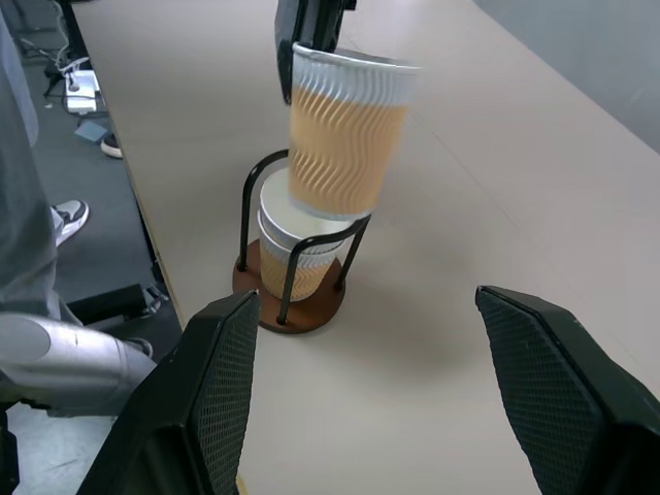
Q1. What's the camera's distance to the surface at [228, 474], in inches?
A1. 2.9 in

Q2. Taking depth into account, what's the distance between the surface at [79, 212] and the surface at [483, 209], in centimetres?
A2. 117.9 cm

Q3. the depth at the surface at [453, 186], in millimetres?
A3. 510 mm

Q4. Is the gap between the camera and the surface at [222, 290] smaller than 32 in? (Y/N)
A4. Y

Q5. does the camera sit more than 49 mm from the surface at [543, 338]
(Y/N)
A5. Y

